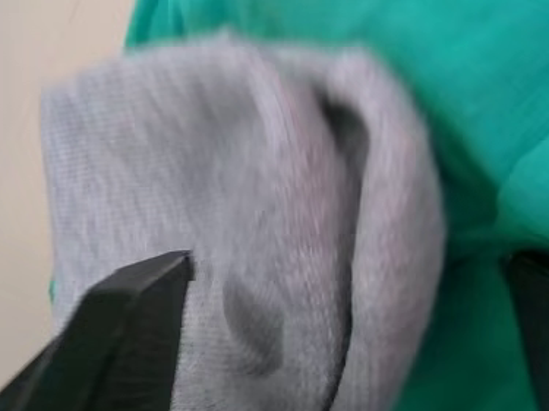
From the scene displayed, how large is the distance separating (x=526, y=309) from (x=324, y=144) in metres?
0.039

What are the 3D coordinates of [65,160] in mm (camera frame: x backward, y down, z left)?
(-139, -11, 49)

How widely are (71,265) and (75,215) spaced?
14 mm

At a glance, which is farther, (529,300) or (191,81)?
(191,81)

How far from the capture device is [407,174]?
3.16 inches

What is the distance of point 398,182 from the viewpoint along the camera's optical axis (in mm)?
80

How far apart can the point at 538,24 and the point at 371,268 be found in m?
0.043

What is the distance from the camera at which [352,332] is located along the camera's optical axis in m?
0.082

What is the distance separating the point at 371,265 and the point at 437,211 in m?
0.014

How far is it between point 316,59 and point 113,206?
63 mm

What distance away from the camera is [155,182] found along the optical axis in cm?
12.5

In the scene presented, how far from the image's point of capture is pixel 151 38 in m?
0.187

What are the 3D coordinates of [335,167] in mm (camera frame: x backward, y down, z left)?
(-89, -6, -10)

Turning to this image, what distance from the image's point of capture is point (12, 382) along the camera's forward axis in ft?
0.221

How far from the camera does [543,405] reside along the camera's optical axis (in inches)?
3.05

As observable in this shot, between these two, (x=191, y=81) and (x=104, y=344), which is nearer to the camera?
(x=104, y=344)

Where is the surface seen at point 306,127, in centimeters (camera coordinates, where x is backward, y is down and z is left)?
(-8.9, -1.2, -0.5)

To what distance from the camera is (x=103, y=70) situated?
0.128 m

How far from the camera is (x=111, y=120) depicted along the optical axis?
0.417 ft

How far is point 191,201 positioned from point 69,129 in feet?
0.123

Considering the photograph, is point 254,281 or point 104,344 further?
point 254,281
